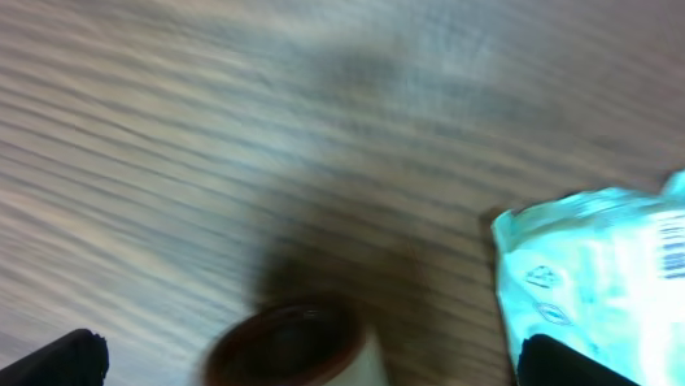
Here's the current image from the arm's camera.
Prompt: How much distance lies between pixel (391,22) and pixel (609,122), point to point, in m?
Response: 0.091 metres.

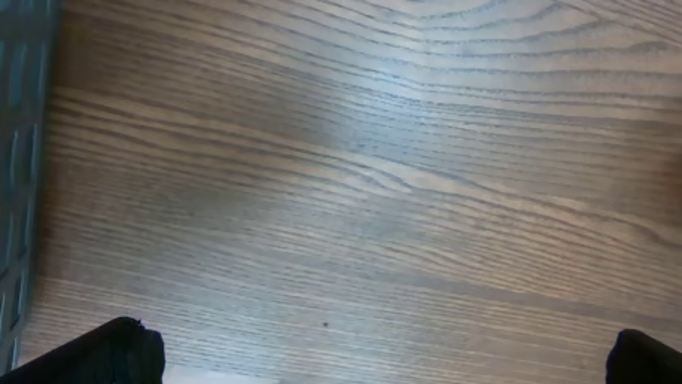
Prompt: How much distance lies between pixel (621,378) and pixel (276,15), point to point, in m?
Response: 0.246 metres.

